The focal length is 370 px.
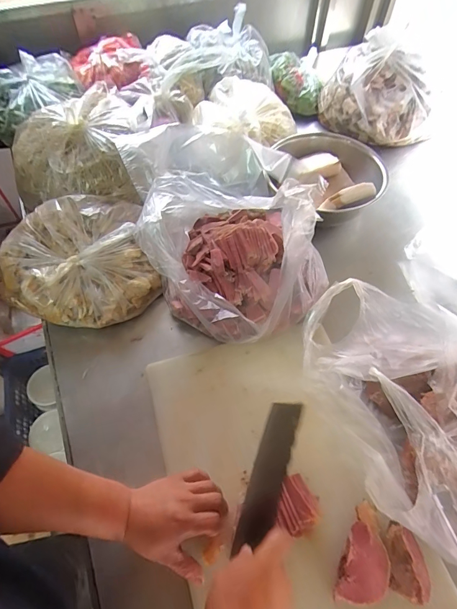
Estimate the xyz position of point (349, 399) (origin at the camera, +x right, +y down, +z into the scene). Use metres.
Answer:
(0.164, 0.128, 0.497)

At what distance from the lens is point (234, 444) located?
555mm

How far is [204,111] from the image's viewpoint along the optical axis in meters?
0.878

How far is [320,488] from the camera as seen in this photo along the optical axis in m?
0.514

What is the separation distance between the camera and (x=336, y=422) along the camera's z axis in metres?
0.424

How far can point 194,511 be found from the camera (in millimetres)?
448

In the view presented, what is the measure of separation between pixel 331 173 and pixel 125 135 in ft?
1.447

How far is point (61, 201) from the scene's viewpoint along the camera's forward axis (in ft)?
2.144

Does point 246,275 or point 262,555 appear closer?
point 262,555

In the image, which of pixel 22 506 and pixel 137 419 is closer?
pixel 22 506

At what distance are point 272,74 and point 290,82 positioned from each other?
57 millimetres

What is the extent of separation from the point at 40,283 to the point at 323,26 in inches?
48.48

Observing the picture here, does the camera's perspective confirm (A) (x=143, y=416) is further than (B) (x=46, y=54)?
No

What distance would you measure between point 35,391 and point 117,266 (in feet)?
2.598

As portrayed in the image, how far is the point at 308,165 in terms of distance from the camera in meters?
0.801

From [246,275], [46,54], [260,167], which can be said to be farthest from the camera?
[46,54]

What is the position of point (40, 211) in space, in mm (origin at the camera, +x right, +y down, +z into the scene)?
(-333, -165, 651)

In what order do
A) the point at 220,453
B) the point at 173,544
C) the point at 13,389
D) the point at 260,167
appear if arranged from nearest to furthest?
the point at 173,544 < the point at 220,453 < the point at 260,167 < the point at 13,389

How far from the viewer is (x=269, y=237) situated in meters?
0.631

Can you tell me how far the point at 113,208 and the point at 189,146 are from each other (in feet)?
0.653

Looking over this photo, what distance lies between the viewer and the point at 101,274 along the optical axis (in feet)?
2.122

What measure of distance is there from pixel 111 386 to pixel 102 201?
0.345 m

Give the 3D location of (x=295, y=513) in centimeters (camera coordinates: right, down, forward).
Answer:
(8.8, 27.5, 48.5)
